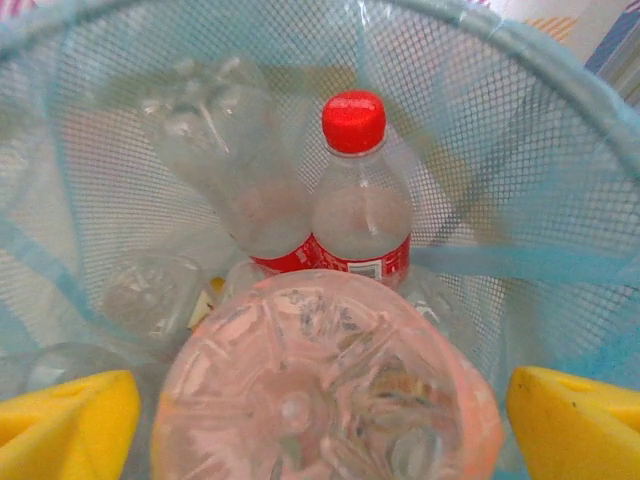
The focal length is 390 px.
### In this picture, how far from the camera is the round grey blue-lined bin at pixel (530, 150)?
a) 81 mm
b) 151 mm
b

### Determine whether point (549, 229) is positioned farther from the camera than point (599, 233).
a) Yes
b) No
a

### What's the camera depth reading for point (454, 34)?
a) 162 mm
b) 256 mm
c) 103 mm
d) 65 mm
a

### From the round grey blue-lined bin at pixel (530, 150), how far is point (75, 402)?
a) 99 mm
b) 59 mm
c) 164 mm
d) 274 mm
c

### need distance point (512, 182) to point (268, 91)
a) 133 mm
b) 88 mm
c) 202 mm
d) 306 mm
a

### If I'm looking through this camera, how far away is point (546, 46)?
a) 18 mm
b) 36 mm
c) 145 mm
d) 73 mm
c

